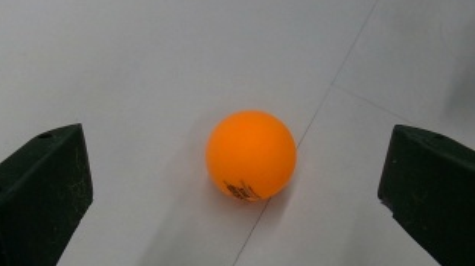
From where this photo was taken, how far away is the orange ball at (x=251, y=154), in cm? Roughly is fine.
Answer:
13 cm
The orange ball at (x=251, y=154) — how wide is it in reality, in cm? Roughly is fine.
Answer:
4 cm
